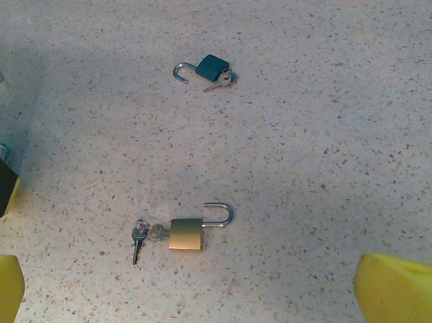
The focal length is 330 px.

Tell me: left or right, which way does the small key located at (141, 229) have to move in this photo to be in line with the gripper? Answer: Right.
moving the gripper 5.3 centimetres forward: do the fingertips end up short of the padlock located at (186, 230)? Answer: Yes.
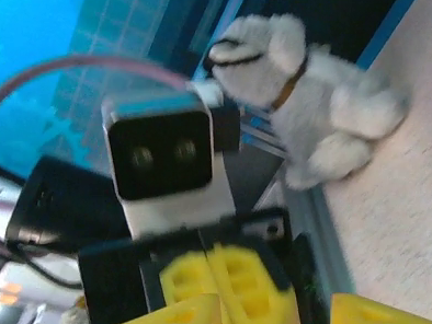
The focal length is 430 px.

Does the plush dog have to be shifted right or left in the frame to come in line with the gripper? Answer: Left.
